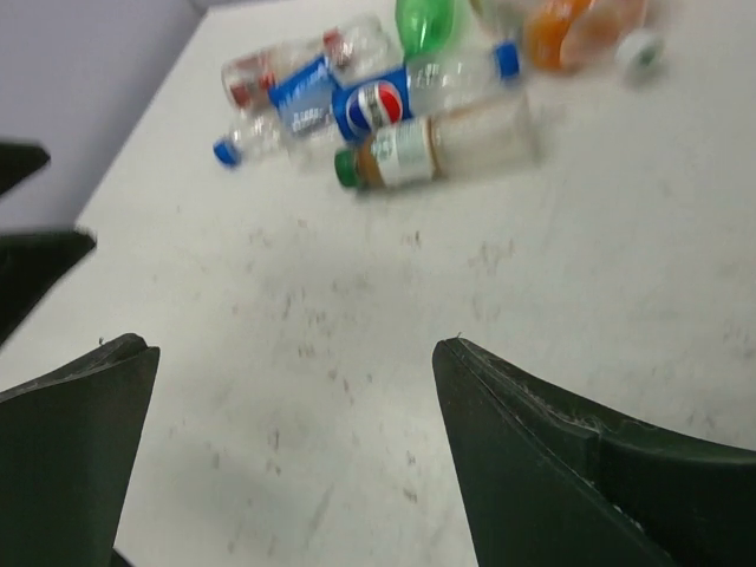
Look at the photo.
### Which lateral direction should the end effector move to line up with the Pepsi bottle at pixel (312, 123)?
right

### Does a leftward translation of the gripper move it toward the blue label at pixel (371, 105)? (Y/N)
N

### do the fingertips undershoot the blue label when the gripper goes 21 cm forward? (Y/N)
Y

